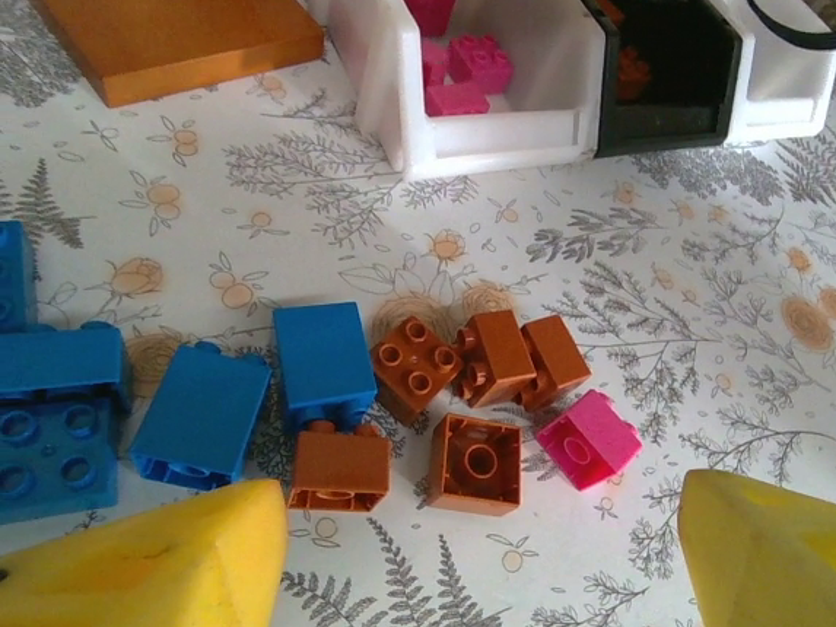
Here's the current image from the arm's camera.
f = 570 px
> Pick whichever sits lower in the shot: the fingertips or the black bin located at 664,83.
The fingertips are lower in the shot.
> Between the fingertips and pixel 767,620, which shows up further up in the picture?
The fingertips are further up in the picture.
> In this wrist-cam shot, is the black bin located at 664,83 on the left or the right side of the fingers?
To reach the black bin located at 664,83, the hand has to go right.
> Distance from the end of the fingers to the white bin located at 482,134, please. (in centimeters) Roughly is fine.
The white bin located at 482,134 lies roughly 22 cm from the fingertips.
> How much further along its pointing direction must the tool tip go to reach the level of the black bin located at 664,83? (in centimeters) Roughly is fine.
The remaining forward travel before the fingers are even with the black bin located at 664,83 is 36 cm.
